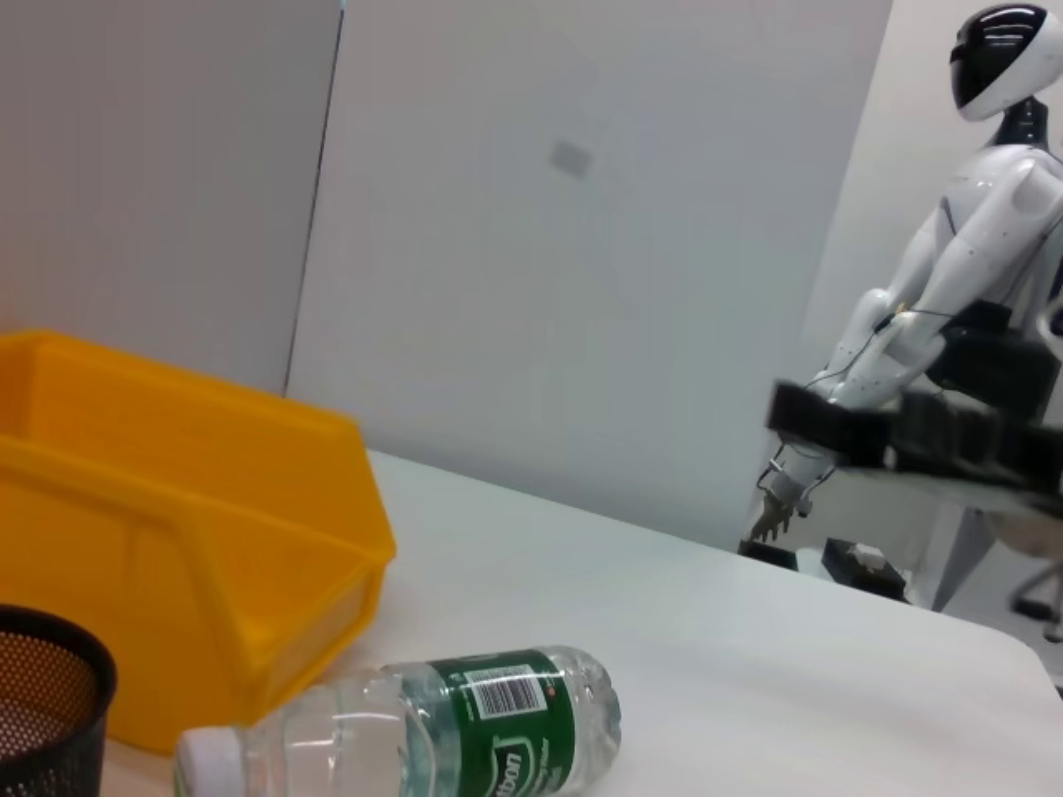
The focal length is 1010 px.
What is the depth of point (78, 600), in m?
0.397
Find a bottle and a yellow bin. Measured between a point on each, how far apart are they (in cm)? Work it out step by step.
Bottle: pixel (437, 728), depth ≈ 38.8 cm
Yellow bin: pixel (183, 530), depth ≈ 37.4 cm
Difference in the image plane ≈ 12.0 cm
Depth difference = 38.8 - 37.4 = 1.4 cm
Distance = √(difference in the image plane² + depth difference²) = √(12.0² + 1.4²) = 12.1 cm
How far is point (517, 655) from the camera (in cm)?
43.4
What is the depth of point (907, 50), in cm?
257.4
